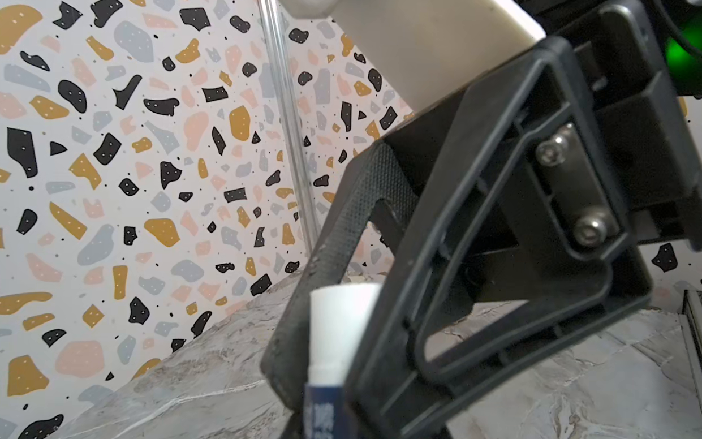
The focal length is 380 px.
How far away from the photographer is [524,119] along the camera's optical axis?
0.087 meters

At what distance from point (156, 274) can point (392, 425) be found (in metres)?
0.682

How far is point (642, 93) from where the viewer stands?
0.298 feet

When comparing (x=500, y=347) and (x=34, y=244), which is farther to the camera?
(x=34, y=244)

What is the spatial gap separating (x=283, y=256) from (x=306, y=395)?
83.0 cm

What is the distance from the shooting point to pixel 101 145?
0.589 metres

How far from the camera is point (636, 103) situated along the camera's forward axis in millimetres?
92

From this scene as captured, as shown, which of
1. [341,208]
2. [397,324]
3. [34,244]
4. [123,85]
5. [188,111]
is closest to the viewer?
[397,324]

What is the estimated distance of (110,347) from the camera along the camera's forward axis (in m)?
0.603

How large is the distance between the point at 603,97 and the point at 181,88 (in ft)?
2.338

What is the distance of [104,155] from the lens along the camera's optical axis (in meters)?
0.593

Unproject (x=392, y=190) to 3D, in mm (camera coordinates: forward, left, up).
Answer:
(129, -14, 9)

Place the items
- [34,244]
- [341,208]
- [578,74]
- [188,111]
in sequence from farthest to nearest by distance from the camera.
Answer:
[188,111]
[34,244]
[341,208]
[578,74]

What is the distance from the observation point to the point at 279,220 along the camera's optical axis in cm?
87.9

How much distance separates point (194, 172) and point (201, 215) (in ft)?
0.244

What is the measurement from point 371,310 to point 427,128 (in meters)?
0.067

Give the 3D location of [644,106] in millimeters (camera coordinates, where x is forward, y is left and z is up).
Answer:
(91, -74, 26)

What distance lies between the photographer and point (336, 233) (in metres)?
0.112

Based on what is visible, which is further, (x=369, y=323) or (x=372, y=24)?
(x=372, y=24)

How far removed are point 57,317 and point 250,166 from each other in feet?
1.306

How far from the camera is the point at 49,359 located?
543 mm

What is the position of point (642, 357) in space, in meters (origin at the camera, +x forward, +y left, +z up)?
(0.452, -0.364, -0.160)
